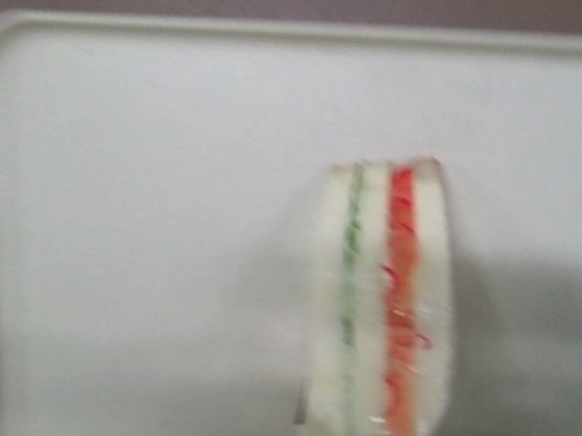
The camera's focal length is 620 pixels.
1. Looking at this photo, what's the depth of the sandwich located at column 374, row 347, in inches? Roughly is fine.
Estimated at 8in.
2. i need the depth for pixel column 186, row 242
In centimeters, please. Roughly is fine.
I'd estimate 29cm.
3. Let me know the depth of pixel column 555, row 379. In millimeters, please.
That's 263mm.
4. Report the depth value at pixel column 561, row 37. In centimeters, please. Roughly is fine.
Roughly 25cm.
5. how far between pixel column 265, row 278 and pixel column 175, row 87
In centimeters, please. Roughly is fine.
They're about 9cm apart.
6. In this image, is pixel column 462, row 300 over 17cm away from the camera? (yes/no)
Yes
